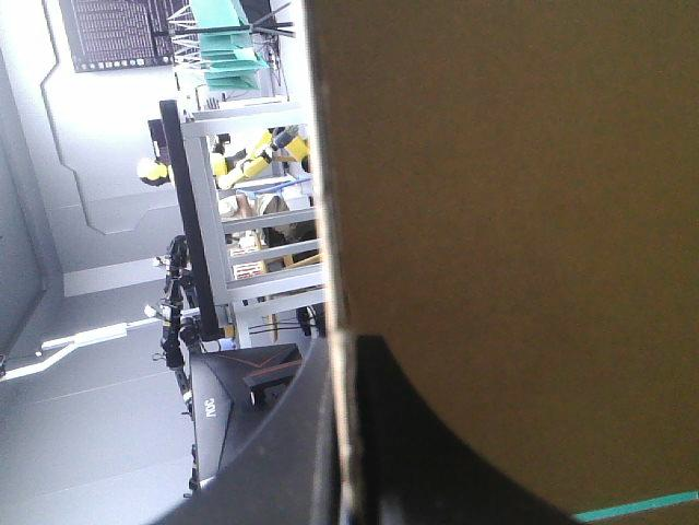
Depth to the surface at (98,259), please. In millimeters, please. Estimated at 4453 millimeters.
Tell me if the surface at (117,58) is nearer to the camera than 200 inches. Yes
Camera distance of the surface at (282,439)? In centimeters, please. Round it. 8 centimeters, roughly.
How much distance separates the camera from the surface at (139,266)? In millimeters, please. Its depth is about 4526 millimeters.
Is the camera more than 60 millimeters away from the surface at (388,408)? Yes
